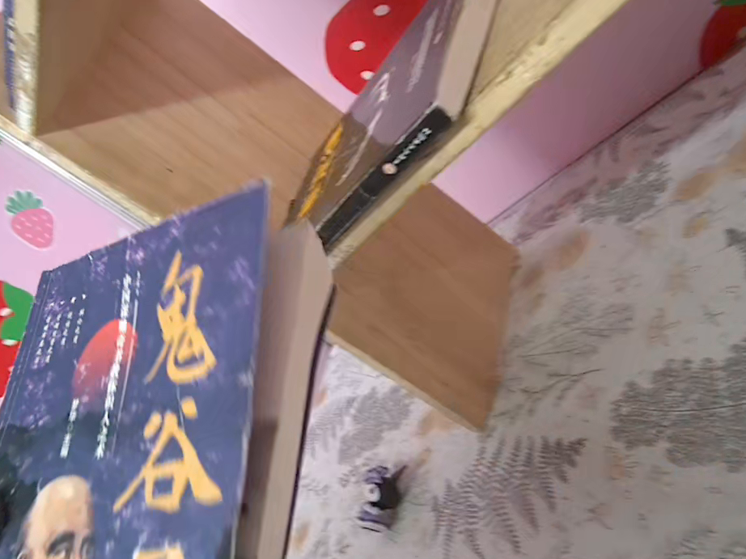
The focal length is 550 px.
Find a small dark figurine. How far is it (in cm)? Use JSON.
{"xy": [375, 517], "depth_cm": 53.8}
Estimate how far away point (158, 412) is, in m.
0.18
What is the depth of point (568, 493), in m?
0.37
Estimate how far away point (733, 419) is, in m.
0.30
